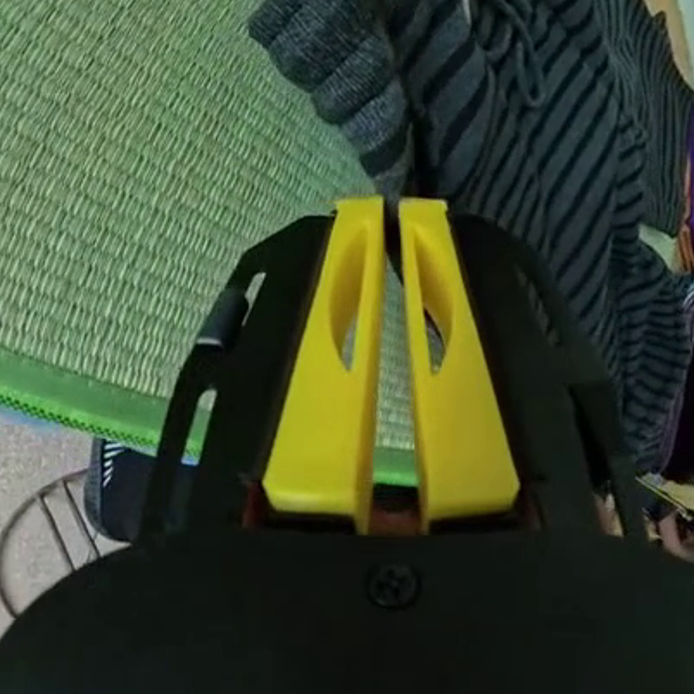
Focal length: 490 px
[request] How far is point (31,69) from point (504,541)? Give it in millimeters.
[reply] Measured in 3D, the distance from point (31,69) to point (504,541) is 224 mm.
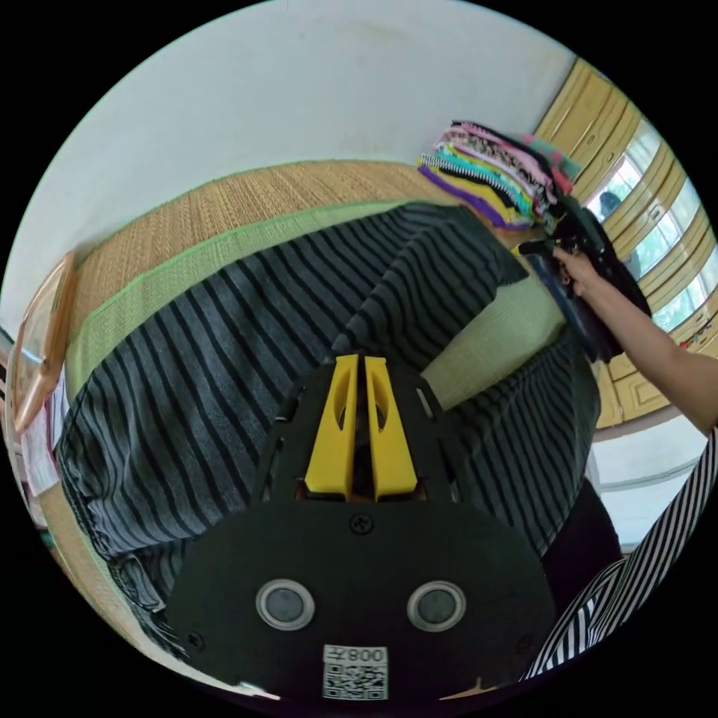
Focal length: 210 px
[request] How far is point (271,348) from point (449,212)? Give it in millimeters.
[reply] Measured in 3D, the distance from point (271,348) to point (449,212) is 540 mm.
